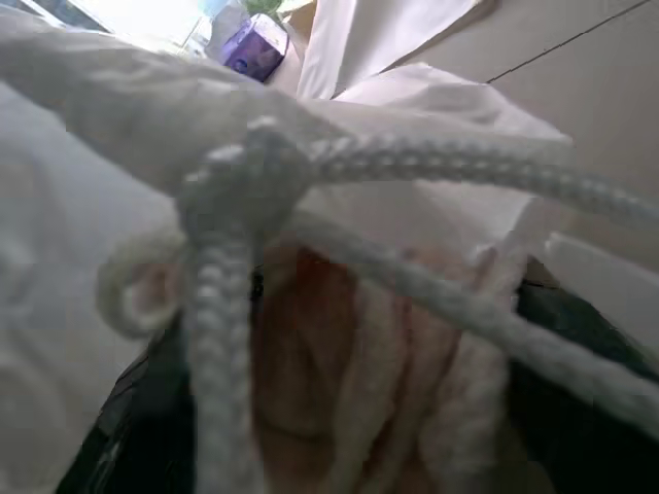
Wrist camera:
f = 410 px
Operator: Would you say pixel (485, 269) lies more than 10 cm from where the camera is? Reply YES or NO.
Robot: NO
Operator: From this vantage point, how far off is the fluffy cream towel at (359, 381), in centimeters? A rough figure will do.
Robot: 7 cm
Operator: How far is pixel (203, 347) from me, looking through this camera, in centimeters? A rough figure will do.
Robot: 6 cm
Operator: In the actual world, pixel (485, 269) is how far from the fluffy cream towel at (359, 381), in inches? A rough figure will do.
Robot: 1 in
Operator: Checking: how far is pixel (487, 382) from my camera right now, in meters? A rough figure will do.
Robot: 0.06 m
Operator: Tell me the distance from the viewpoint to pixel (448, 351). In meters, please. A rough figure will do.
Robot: 0.06 m
